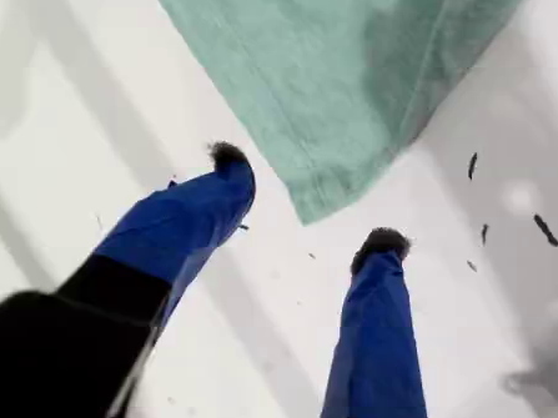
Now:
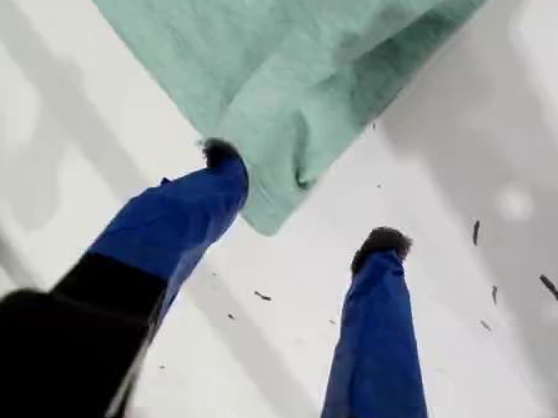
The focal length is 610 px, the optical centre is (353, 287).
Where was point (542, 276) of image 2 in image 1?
[536, 216]
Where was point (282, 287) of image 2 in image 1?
[263, 216]
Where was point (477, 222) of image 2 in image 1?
[475, 155]
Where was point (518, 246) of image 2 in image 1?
[512, 187]
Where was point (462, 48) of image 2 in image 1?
out of view
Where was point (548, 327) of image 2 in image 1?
[533, 273]
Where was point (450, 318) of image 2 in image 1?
[434, 258]
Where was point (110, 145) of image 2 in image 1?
[88, 49]
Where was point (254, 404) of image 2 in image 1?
[224, 337]
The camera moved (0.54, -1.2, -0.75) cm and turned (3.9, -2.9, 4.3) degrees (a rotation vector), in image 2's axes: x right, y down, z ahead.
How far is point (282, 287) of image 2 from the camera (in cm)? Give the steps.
In image 1: (263, 216)
Lens distortion: small
Corrected for the turn = (263, 216) rotated by (-3.9, 2.9, -4.3) degrees = (291, 264)
Shift in y = 264 - 287 = -23 px
Pixels from centre = 264 - 287 = -23 px
Depth = (focal length * move down - pixels from centre * move ahead) / shift = (610 * (-1.2) - (-23) * (-0.75)) / (-23) = (-732 - 17.25) / (-23) = -749.25 / (-23) = 32.6 cm
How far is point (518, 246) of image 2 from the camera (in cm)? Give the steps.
In image 1: (512, 187)
Lens distortion: small
Corrected for the turn = (512, 187) rotated by (-3.9, 2.9, -4.3) degrees = (537, 215)
Shift in y = 215 - 246 = -31 px
Pixels from centre = 215 - 287 = -72 px
Depth = (focal length * move down - pixels from centre * move ahead) / shift = (610 * (-1.2) - (-72) * (-0.75)) / (-31) = (-732 - 54) / (-31) = -786 / (-31) = 25.4 cm
